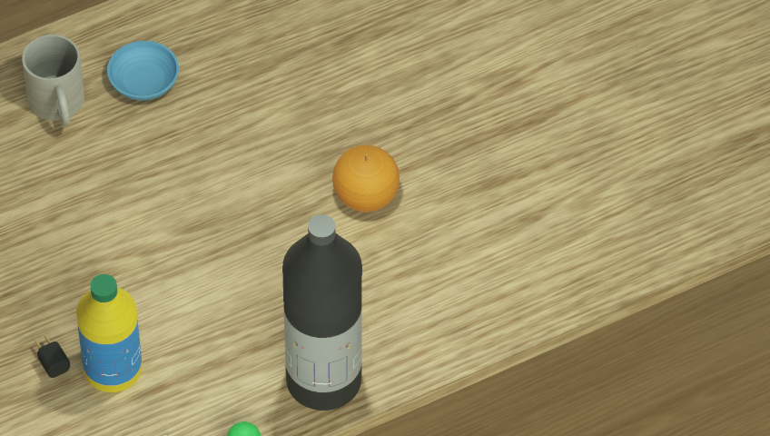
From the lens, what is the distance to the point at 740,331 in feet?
15.533

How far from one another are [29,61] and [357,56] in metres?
0.407

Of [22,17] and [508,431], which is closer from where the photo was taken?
[508,431]

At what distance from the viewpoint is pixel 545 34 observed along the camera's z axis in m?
4.119

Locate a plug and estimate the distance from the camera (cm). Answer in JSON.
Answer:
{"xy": [53, 358], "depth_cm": 380.9}

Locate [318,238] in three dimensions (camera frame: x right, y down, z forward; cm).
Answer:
(-7.2, 2.2, 356.6)

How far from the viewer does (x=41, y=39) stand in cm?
400.7

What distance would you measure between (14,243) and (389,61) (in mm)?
528

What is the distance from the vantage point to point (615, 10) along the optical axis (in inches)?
163.05

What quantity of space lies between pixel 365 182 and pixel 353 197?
0.99 inches

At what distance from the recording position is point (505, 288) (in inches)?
153.57

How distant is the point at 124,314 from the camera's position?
3.716 metres

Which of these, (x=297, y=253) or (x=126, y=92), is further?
(x=126, y=92)

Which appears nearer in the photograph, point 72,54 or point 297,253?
point 297,253

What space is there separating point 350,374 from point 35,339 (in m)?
0.377

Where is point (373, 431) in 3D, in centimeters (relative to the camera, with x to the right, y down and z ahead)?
(-1.6, 30.1, 463.3)

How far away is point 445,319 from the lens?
3875 mm

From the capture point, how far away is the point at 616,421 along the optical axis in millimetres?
4647

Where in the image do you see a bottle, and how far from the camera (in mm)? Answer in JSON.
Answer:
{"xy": [109, 336], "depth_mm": 3716}
